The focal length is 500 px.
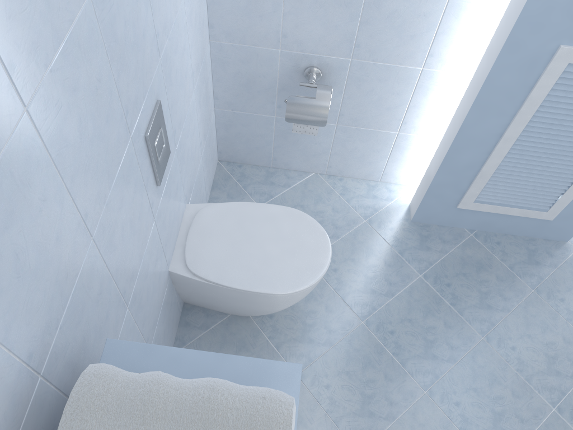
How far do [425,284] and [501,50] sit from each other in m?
0.98

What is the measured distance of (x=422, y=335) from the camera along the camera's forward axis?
6.29 ft

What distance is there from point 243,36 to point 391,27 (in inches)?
19.8

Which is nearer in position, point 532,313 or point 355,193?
point 532,313

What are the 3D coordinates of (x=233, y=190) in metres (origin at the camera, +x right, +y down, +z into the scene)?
(-0.24, -0.11, 2.22)

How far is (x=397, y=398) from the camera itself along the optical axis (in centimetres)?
178

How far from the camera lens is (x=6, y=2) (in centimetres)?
57

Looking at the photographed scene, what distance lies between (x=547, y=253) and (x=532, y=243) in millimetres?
74

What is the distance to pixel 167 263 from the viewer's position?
5.11 ft

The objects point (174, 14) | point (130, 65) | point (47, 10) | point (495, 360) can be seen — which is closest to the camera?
point (47, 10)

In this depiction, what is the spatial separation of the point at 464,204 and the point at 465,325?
0.49 meters

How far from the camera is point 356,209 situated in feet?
7.26

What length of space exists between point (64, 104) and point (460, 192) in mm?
1622

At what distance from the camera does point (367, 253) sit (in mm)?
2097

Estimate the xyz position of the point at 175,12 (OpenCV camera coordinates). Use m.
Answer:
(-0.28, -0.52, 1.27)

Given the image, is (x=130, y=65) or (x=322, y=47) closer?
(x=130, y=65)

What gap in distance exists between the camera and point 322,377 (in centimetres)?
180

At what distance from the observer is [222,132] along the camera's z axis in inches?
84.5

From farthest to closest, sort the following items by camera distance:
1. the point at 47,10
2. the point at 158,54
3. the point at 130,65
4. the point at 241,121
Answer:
1. the point at 241,121
2. the point at 158,54
3. the point at 130,65
4. the point at 47,10

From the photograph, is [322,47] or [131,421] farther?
[322,47]

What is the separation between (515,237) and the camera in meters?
2.19

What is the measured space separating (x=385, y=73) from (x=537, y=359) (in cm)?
123

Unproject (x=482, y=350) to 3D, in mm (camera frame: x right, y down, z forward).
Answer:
(751, 517, 1900)
